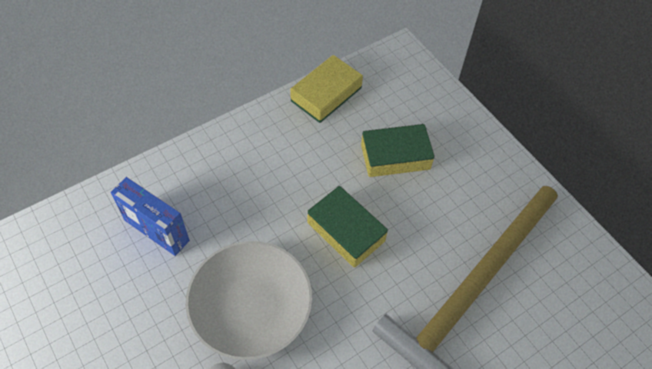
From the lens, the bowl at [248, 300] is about 0.769 m away.
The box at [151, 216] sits 0.747 m from the camera.
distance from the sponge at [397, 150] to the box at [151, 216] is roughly 0.327 m
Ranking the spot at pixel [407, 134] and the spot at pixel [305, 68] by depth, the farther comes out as the spot at pixel [305, 68].
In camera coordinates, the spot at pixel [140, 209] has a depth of 0.752 m.
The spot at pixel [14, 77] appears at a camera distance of 2.157 m.
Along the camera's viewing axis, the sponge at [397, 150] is 0.856 m out.
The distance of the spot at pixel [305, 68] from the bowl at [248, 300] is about 1.543 m.
